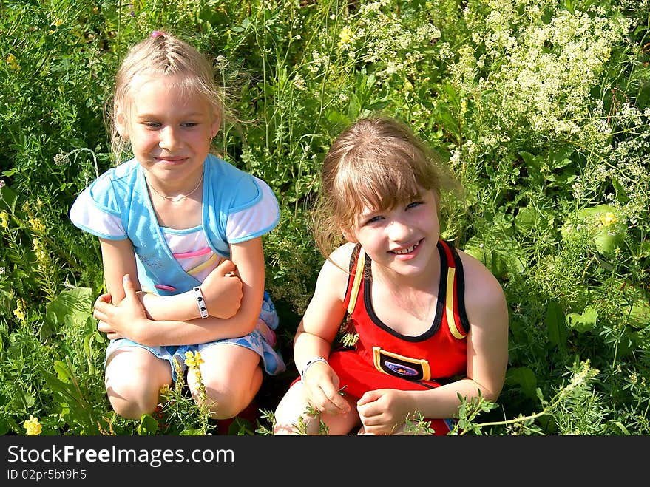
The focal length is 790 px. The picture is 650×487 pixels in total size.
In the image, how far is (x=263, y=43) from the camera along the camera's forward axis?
3455mm

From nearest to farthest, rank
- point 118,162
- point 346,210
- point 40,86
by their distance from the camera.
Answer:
point 346,210 < point 118,162 < point 40,86

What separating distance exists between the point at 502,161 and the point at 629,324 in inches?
31.3

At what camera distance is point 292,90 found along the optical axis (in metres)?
3.13

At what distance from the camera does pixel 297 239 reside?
9.94 ft

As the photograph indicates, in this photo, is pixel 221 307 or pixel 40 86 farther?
pixel 40 86

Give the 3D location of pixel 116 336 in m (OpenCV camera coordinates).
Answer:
(-0.68, 0.31, 2.58)

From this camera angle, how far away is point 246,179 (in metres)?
2.54

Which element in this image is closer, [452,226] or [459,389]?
[459,389]

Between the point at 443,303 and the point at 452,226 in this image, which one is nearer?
the point at 443,303

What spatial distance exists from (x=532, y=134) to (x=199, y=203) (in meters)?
1.44

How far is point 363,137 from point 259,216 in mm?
447

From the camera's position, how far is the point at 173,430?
247 cm

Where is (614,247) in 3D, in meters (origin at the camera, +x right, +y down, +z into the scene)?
(1.06, 0.02, 2.88)

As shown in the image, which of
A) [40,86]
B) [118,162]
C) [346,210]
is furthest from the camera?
[40,86]

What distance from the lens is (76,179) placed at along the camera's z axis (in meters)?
3.02

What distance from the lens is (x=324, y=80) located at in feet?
9.91

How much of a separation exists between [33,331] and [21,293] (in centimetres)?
33

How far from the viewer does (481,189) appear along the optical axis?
308 cm

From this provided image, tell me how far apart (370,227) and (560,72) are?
50.8 inches

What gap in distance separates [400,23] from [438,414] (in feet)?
5.36

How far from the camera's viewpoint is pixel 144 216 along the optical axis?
249 centimetres
